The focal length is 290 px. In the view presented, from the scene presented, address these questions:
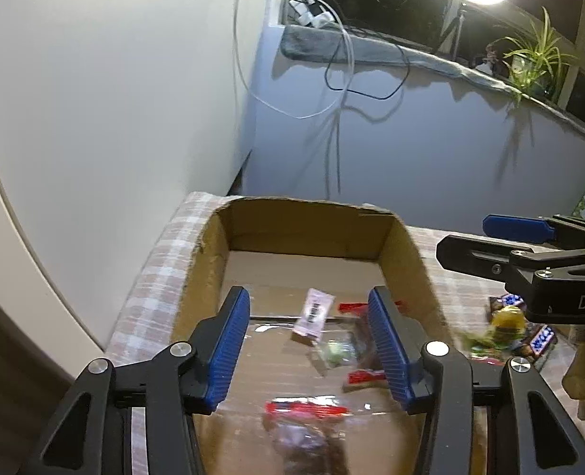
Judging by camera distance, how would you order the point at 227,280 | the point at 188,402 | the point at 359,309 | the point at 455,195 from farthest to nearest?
the point at 455,195
the point at 227,280
the point at 359,309
the point at 188,402

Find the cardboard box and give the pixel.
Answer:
[210, 254]

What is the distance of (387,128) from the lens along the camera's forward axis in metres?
0.653

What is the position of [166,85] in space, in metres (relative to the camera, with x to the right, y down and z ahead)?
(-0.128, -0.148, 0.244)

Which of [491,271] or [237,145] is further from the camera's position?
[237,145]

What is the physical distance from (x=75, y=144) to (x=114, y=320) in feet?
0.509

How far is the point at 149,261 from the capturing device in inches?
10.77

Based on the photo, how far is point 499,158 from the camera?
645mm

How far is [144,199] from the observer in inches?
10.22

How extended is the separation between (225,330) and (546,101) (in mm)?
924

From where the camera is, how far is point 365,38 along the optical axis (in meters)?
0.521

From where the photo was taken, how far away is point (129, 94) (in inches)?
7.47

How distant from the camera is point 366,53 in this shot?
538mm

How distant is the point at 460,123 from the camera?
608 millimetres

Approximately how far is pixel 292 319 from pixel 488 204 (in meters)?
0.798

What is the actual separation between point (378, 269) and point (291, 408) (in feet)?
0.560

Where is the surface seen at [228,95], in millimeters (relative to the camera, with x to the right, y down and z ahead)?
(-110, -236, 442)

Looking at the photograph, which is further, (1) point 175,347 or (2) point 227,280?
(2) point 227,280
